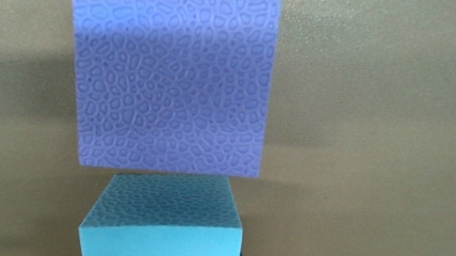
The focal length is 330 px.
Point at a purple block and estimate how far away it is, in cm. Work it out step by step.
Pixel: (175, 49)
Opposite edges: (76, 68), (270, 78)
Size in pixels = sqrt((270 - 76)^2 + (78 - 68)^2) = 194 px
Actual size: about 5.6 cm
Depth = focal length * actual size / size in pixels = 330 * 5.6 / 194 = 9.5 cm
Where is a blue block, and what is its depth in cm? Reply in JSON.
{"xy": [161, 236], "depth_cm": 11.8}
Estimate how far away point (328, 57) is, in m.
0.149
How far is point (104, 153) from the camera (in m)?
0.104
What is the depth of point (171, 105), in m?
0.097
